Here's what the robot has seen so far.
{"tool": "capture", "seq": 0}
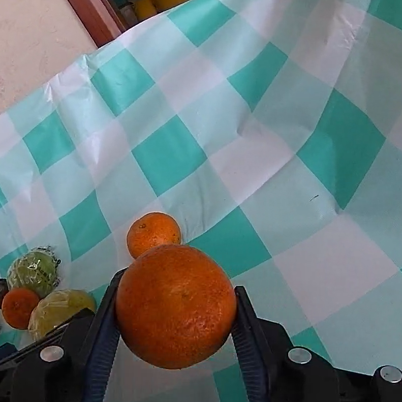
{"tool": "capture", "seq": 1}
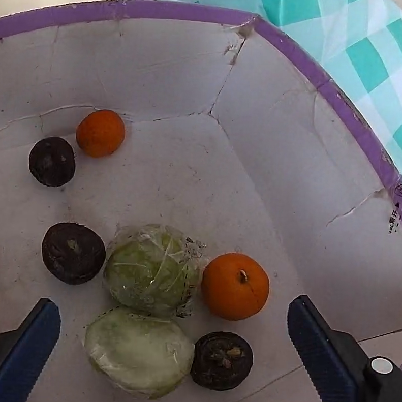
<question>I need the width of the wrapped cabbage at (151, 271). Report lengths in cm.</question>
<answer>~5.7 cm.</answer>
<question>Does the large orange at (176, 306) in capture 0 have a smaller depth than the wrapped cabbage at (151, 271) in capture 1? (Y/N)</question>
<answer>Y.</answer>
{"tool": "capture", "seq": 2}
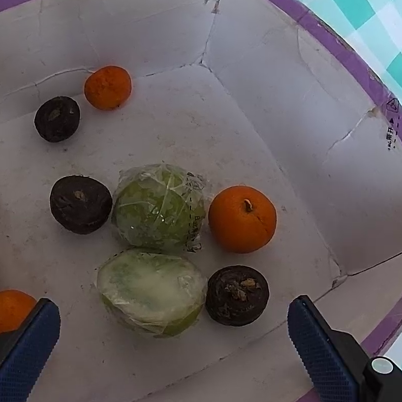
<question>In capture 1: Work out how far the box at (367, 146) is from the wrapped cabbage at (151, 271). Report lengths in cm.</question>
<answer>~15.6 cm.</answer>
